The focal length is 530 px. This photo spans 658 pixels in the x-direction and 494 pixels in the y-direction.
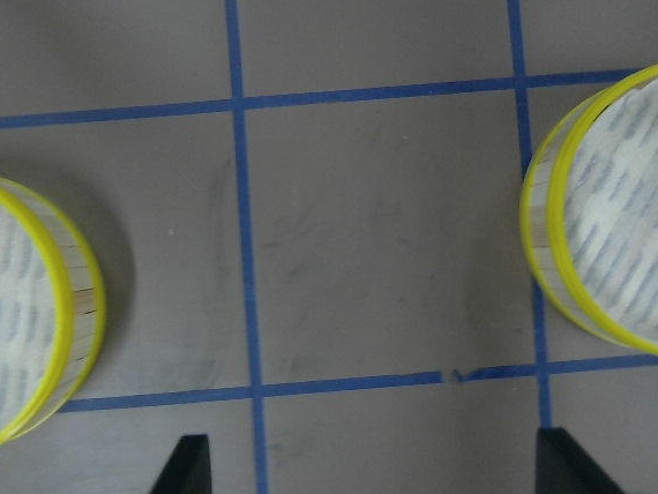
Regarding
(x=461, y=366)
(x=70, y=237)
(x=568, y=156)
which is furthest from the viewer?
(x=461, y=366)

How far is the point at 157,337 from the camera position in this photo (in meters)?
0.443

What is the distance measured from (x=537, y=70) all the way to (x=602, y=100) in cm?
7.6

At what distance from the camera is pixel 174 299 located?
443 mm

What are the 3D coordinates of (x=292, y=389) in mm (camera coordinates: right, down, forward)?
(-30, 118, 443)

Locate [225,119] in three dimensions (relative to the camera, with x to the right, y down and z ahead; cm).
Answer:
(-8.6, -10.6, 44.2)

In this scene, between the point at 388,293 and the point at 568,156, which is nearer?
the point at 568,156

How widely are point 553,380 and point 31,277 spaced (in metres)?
0.427

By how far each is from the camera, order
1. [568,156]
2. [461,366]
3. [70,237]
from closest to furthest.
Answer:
1. [568,156]
2. [70,237]
3. [461,366]

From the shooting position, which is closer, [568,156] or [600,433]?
[568,156]

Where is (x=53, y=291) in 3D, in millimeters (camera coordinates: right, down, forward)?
(-193, 31, 376)

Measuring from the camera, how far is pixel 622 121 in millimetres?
419

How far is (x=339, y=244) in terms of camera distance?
44.3 cm

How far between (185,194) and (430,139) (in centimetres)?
20.8

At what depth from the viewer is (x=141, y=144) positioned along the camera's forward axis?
0.442 metres

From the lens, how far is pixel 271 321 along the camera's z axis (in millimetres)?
443

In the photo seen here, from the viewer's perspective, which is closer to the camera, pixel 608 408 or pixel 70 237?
pixel 70 237

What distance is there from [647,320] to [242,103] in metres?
0.371

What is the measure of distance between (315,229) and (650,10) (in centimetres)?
33.7

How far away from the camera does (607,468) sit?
444 millimetres

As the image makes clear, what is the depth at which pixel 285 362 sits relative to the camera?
44.3cm

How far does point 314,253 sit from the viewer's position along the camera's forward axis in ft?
1.452
